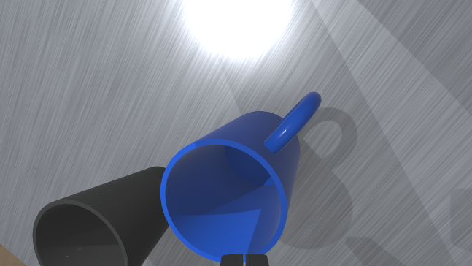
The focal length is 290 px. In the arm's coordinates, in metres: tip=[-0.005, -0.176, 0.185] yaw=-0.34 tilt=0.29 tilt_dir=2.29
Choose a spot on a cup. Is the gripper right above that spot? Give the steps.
Cup: at (90, 242)
Where the gripper would land: (285, 154)
Error right in the image ~ -0.154 m
Error up in the image ~ -0.064 m
Image right, in the arm's axes = (cos(yaw), sin(yaw)) = (cos(-0.34), sin(-0.34)) = (0.943, -0.333)
Image up, in the arm's axes = (-sin(yaw), cos(yaw)) = (0.333, 0.943)
Move = error right * image right + error up * image up = -0.154 * (0.943, -0.333) + (-0.064) * (0.333, 0.943) = (-0.167, -0.009) m
Target = tip + move = (-0.005, -0.176) + (-0.167, -0.009) = (-0.172, -0.185) m
Distance to move = sqrt((-0.167)**2 + (-0.009)**2) = 0.167 m
Lined up (within 0.02 m)? 0.167 >= 0.02, so no
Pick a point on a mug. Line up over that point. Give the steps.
Mug: at (236, 185)
Where the gripper would land: (285, 154)
Error right in the image ~ -0.040 m
Error up in the image ~ -0.025 m
Image right, in the arm's axes = (cos(yaw), sin(yaw)) = (cos(-0.34), sin(-0.34)) = (0.943, -0.333)
Image up, in the arm's axes = (-sin(yaw), cos(yaw)) = (0.333, 0.943)
Move = error right * image right + error up * image up = -0.040 * (0.943, -0.333) + (-0.025) * (0.333, 0.943) = (-0.046, -0.010) m
Target = tip + move = (-0.005, -0.176) + (-0.046, -0.010) = (-0.051, -0.186) m
Distance to move = sqrt((-0.046)**2 + (-0.010)**2) = 0.047 m
Lined up before the move (within 0.02 m)? 0.047 >= 0.02, so no
